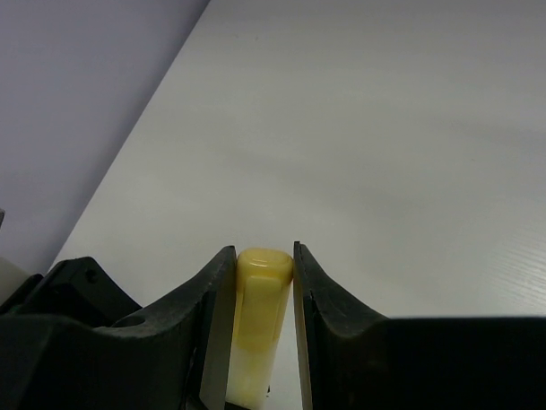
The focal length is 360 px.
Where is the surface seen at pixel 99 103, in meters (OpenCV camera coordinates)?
(-0.300, -0.176, 0.616)

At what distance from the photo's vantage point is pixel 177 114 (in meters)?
0.598

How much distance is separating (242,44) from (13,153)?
39.9cm

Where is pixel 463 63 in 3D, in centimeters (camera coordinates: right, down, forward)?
(20.4, -15.1, 37.4)

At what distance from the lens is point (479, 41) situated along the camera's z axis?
375mm

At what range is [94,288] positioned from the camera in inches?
6.78

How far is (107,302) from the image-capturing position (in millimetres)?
173

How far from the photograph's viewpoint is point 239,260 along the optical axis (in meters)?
0.142

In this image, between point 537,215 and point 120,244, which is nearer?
point 537,215

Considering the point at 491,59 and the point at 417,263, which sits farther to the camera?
the point at 491,59

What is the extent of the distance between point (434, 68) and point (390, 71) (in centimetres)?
4.9

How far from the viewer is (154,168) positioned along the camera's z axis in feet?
1.868

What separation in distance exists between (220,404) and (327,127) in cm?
37.2

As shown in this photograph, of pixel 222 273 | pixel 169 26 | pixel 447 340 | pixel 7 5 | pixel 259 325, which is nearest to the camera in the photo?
pixel 447 340

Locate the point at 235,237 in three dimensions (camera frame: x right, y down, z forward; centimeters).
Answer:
(-4.6, 3.9, 43.3)

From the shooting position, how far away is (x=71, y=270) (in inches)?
6.71

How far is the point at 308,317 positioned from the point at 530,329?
0.167 ft

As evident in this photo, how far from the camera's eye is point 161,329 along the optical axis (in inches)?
2.60

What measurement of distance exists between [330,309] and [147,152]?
1.878ft

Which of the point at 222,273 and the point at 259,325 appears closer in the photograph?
the point at 222,273

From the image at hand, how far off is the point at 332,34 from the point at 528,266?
377 mm

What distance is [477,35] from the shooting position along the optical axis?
1.243ft

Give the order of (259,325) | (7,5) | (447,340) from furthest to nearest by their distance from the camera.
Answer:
(7,5) > (259,325) > (447,340)
